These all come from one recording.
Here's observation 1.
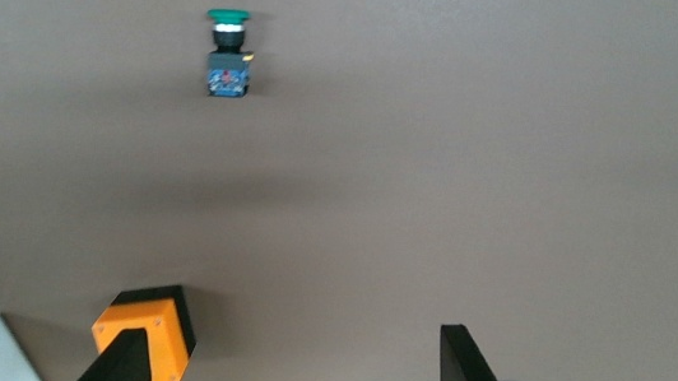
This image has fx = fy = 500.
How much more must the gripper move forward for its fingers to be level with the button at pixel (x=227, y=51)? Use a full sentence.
The forward distance from the fingertips along the tool axis to the button at pixel (x=227, y=51) is 0.305 metres.
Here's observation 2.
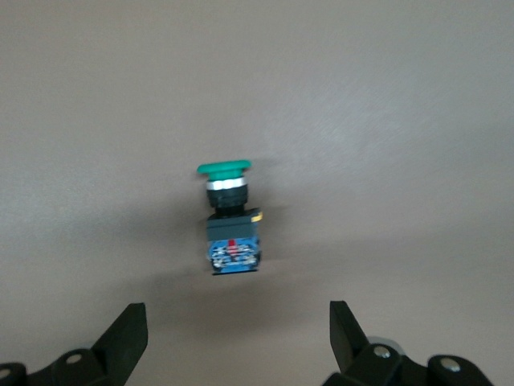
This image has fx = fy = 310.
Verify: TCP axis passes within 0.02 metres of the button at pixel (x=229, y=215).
no
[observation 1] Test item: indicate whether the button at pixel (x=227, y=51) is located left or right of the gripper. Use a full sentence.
Aligning the TCP with the button at pixel (x=227, y=51) requires a shift to the left.
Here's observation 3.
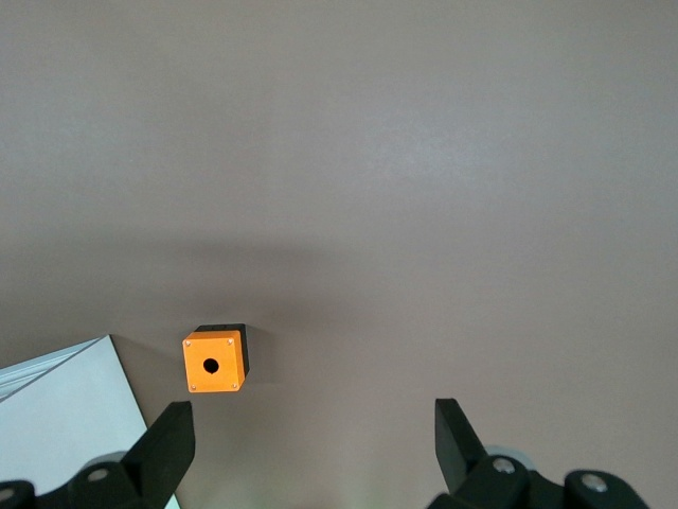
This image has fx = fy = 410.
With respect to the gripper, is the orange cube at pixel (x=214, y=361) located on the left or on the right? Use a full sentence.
The orange cube at pixel (x=214, y=361) is positioned to the gripper's left.
